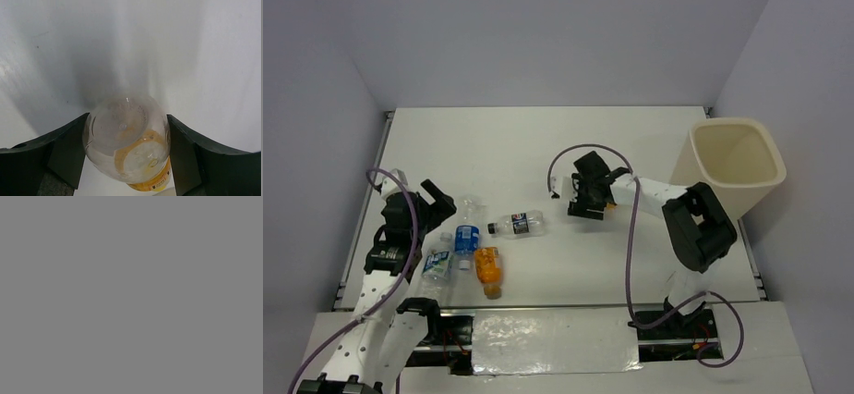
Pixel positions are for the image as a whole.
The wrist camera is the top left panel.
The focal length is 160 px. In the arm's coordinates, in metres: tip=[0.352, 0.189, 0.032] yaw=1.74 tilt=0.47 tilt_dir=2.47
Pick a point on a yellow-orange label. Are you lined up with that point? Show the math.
Yellow-orange label: at (151, 184)
Where the gripper would land: (127, 117)
Gap right in the picture ≈ 0.008 m
Gap up in the picture ≈ -0.050 m
Picture right, in the arm's axes = (cos(yaw), sin(yaw)) = (cos(1.74), sin(1.74)) = (-0.168, 0.986)
Picture up, in the arm's axes = (-sin(yaw), cos(yaw)) = (-0.986, -0.168)
Move = gap right · picture right + gap up · picture up = 0.008 · (-0.168, 0.986) + (-0.050) · (-0.986, -0.168) = (0.048, 0.016) m
Goal = tip + move = (0.352, 0.189) + (0.048, 0.016) = (0.400, 0.205) m
Length of the move = √(0.048² + 0.016²) = 0.051 m
Lined up (within 0.02 m)? 0.051 ≥ 0.02, so no
